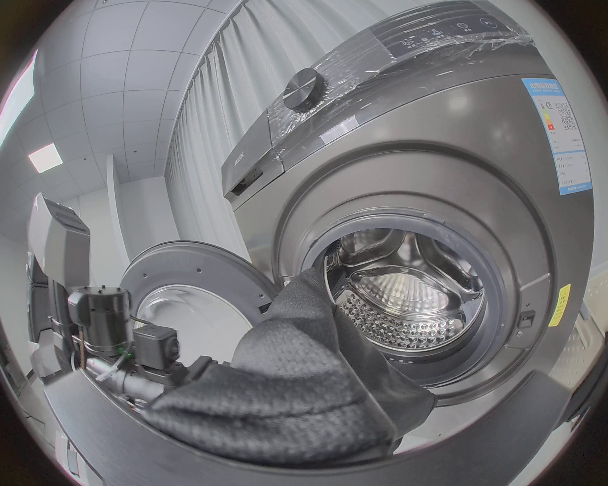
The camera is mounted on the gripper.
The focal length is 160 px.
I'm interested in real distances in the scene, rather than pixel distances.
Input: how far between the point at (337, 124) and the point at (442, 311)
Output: approx 563 mm
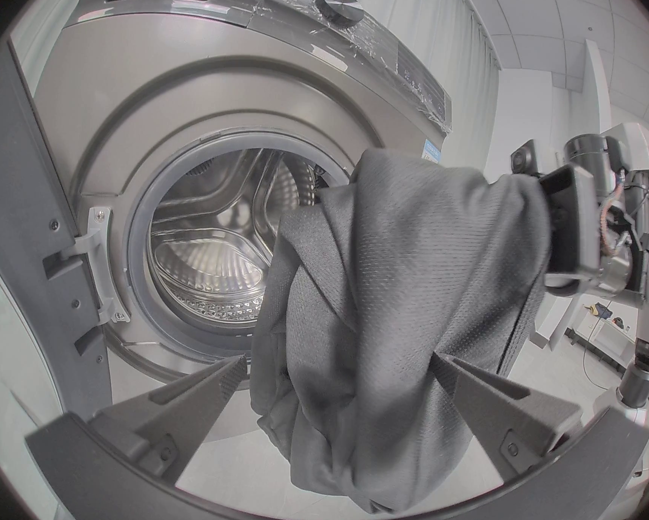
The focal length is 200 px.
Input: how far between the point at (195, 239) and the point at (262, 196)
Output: approx 200 mm
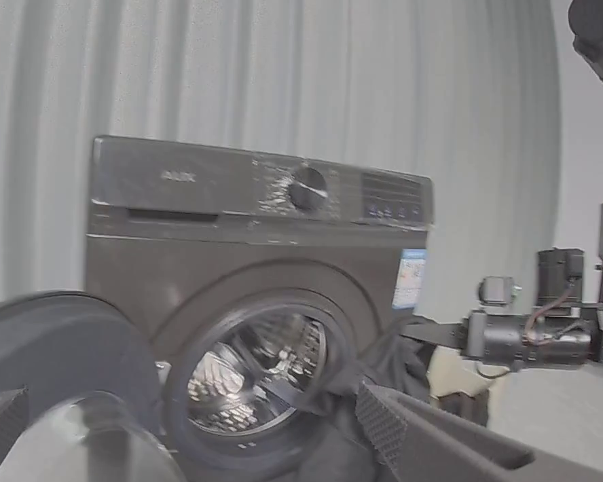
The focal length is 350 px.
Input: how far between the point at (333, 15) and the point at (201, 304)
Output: approx 1114 mm
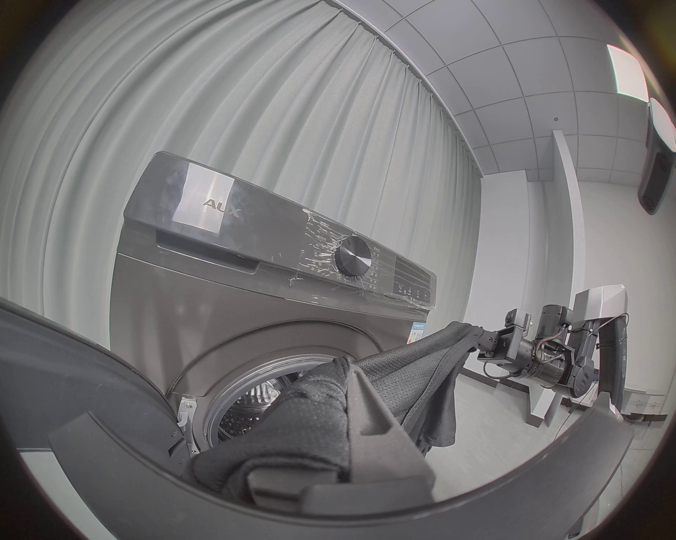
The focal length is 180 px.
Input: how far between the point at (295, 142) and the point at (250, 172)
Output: approx 265 mm
